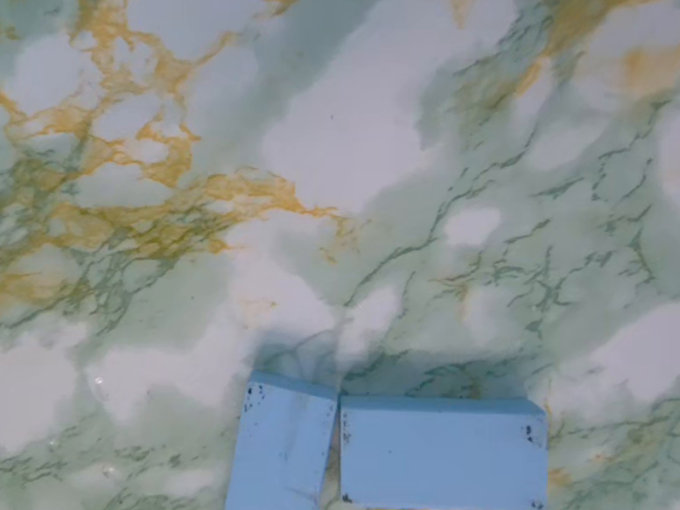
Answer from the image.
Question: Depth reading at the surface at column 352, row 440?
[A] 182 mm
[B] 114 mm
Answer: A

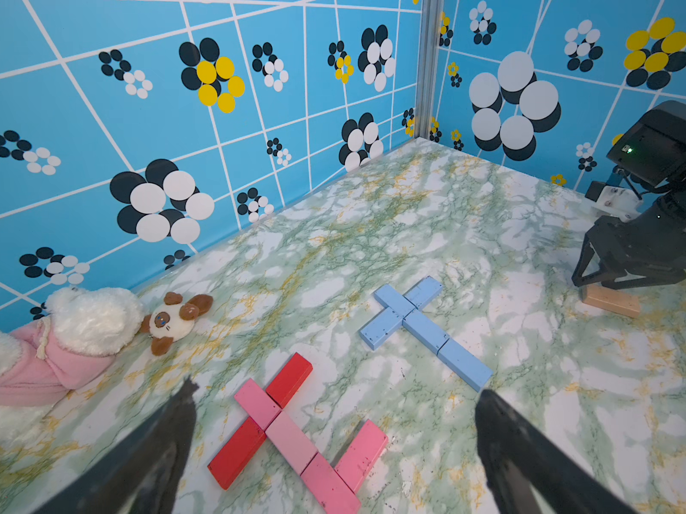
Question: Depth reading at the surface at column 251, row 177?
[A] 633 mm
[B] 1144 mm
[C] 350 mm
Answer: A

